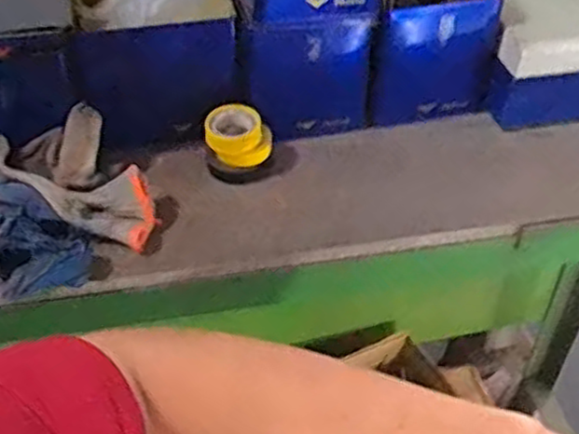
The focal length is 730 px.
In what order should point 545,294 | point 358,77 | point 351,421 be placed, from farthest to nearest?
point 545,294 > point 358,77 > point 351,421

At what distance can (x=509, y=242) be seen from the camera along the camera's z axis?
2.339 feet

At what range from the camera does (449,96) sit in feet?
2.61

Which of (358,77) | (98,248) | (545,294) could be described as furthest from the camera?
(545,294)

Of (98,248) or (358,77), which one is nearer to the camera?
(98,248)

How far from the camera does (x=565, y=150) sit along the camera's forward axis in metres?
0.75

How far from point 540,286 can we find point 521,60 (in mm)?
708

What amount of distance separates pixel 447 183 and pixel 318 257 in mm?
166

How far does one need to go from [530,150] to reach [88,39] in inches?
17.78

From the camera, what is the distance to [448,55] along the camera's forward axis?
0.76m

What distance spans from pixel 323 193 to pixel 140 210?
0.592ft

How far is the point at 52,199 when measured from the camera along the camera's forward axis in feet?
2.11

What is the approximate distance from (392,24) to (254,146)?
0.18m

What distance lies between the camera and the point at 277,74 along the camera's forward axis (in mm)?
717

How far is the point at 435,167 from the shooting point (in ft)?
2.46

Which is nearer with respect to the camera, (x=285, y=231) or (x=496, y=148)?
(x=285, y=231)

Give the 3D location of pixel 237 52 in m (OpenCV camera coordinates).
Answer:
(-0.051, -0.161, 0.715)

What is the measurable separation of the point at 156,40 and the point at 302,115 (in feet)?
0.55

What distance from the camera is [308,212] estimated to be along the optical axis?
69.4 cm

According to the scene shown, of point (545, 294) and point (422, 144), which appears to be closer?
point (422, 144)

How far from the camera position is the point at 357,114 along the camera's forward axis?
2.547ft

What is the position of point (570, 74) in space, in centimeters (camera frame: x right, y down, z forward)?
(28.6, -14.6, 74.9)

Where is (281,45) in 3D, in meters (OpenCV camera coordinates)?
(-0.008, -0.163, 0.692)
